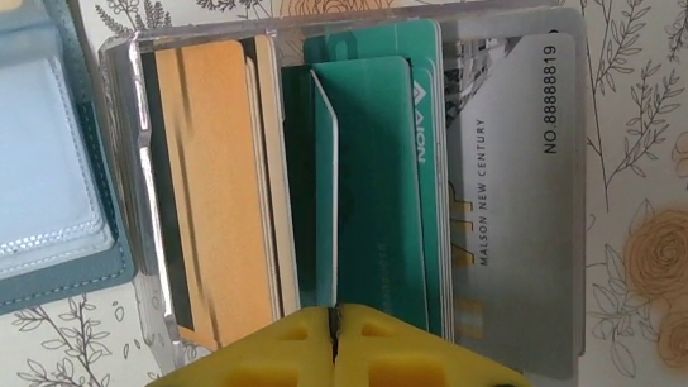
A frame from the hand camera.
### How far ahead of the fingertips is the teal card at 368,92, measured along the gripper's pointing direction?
4.2 cm

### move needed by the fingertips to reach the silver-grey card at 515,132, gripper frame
4.4 cm to the right; 2.4 cm up; 3.8 cm forward

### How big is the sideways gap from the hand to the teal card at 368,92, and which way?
0.9 cm to the right

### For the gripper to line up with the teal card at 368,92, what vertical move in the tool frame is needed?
3.3 cm up

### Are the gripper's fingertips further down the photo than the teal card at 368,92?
yes

